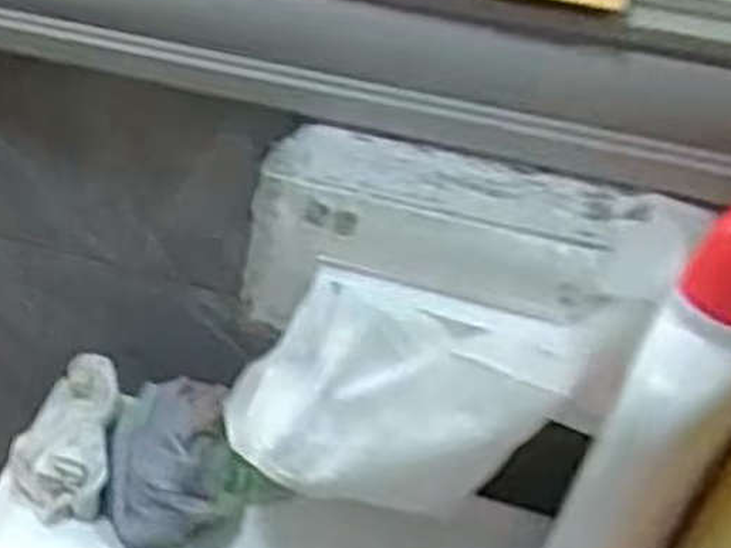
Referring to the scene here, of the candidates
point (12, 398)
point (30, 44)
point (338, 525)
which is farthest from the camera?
point (12, 398)

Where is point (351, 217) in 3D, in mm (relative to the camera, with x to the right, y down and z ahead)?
(-10, -28, 568)

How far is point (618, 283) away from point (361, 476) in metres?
0.15

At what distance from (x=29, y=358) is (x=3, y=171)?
0.17 m

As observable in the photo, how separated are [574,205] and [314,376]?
0.501 ft

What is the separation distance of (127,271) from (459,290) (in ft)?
0.86

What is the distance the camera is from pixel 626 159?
57.8 centimetres

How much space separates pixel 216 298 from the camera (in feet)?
2.39

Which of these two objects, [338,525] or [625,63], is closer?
[625,63]

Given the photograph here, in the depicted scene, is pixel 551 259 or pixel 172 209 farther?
pixel 172 209

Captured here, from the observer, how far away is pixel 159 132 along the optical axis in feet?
2.18

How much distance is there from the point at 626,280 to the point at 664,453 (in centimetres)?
8.4

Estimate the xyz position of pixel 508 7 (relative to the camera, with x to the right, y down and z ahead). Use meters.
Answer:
(0.061, -0.123, 0.544)

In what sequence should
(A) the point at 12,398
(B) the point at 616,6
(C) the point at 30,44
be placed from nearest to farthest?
(B) the point at 616,6 → (C) the point at 30,44 → (A) the point at 12,398

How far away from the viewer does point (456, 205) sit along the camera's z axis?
22.25 inches

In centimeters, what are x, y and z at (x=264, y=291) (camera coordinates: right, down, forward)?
(-5.7, 1.0, 60.1)

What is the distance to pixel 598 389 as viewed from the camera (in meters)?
0.57

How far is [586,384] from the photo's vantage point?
56.5cm

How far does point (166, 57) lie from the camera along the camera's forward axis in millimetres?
588

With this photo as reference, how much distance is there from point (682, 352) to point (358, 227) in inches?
6.22

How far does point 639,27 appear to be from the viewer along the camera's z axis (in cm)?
54.7

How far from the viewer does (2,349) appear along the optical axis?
78.8 centimetres

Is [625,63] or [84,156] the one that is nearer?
[625,63]
